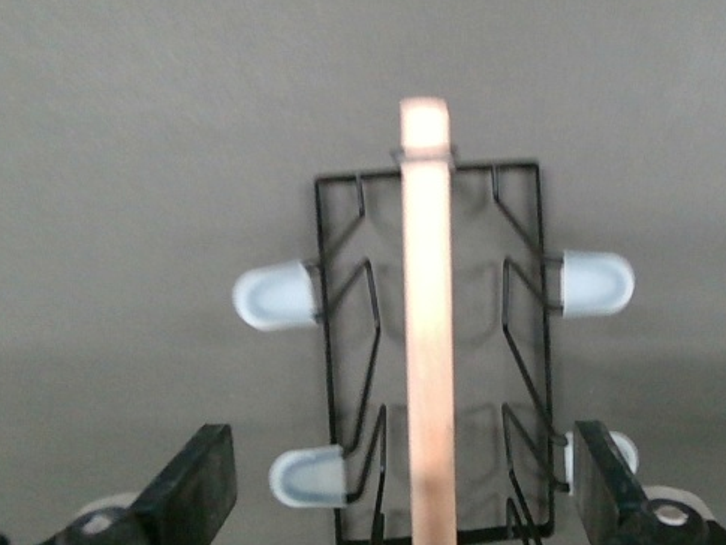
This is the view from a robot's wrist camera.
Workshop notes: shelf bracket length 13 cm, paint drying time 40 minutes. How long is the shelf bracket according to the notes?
The shelf bracket is 13 cm long.
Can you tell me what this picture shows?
A black wire rack with pale rounded tips sticking out from its sides and a light strip of wood lying along its middle, on a plain grey surface, with two dark gripper fingers at the bottom edge.
I need the approach-axis distance from the fingertips to the point near (544, 325). (in inches)
7.3
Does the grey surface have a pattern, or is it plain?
It's plain grey
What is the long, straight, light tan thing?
A wooden stick
